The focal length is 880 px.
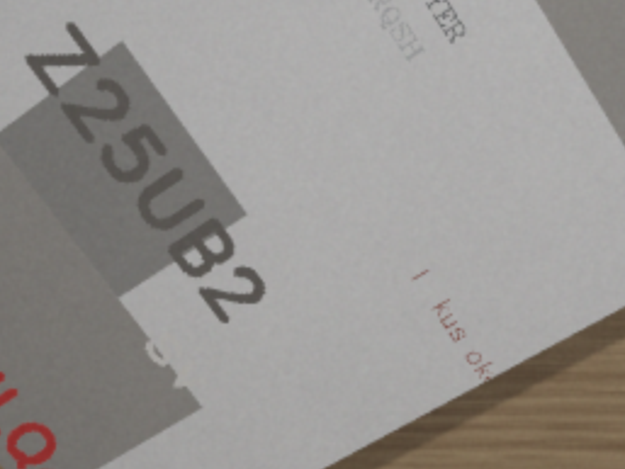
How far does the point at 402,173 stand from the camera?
164mm

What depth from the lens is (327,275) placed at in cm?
17.5

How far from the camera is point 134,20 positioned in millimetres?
169

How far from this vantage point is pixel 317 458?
188mm

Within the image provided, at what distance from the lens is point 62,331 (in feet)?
0.64

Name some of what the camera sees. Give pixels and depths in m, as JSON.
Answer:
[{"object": "book", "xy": [322, 93], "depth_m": 0.164}]

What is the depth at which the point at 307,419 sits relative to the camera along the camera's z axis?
186mm
